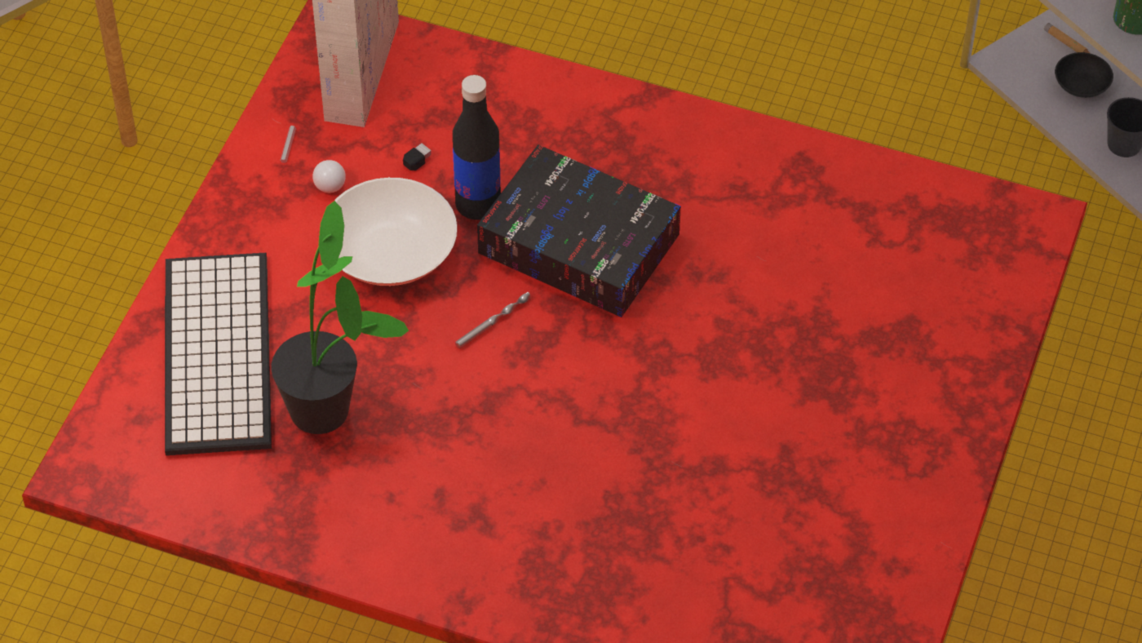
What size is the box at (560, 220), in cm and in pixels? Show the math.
Actual size: about 22.2 cm
Endpoints: (501, 194), (658, 264)
Size in pixels = sqrt((658 - 501)^2 + (264 - 194)^2) = 172 px
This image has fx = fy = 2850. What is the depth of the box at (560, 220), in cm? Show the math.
Distance = focal length * actual size / size in pixels = 2850 * 22.2 / 172 = 367.8 cm
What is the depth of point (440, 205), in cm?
368.9
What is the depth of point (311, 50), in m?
3.904
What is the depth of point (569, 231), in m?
3.636
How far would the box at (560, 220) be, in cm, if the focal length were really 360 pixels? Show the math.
Distance = focal length * actual size / size in pixels = 360 * 22.2 / 172 = 46.5 cm
